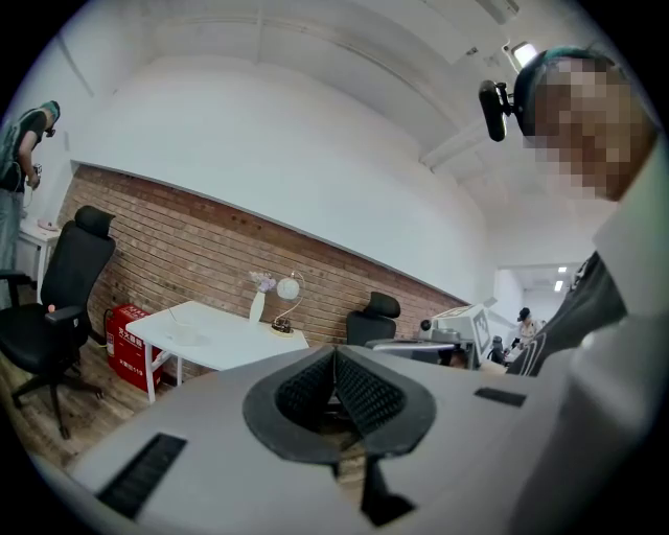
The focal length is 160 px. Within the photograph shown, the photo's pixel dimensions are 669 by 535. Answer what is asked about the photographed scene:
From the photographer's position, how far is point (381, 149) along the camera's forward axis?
1315 millimetres

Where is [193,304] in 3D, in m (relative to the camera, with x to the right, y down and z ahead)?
(-0.907, 0.243, 0.803)

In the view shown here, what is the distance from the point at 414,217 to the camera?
143.2cm

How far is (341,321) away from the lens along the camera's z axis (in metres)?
1.25

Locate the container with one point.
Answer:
(184, 335)

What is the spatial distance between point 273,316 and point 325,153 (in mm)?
1310

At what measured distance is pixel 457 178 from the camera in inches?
72.86

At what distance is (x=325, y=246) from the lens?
1.22 meters

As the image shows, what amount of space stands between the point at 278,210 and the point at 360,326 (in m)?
1.02

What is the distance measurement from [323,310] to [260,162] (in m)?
1.18

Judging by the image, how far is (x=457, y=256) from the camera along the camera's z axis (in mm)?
1739

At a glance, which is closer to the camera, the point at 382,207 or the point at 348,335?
the point at 348,335

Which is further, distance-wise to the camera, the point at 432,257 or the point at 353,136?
the point at 432,257

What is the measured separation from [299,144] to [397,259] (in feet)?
4.05

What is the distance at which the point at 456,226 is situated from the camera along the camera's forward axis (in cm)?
176.1

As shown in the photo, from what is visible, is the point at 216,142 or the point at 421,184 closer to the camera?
the point at 216,142

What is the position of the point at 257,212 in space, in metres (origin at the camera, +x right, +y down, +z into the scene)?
(-0.488, -0.345, 0.912)

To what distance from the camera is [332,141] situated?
1.12 m
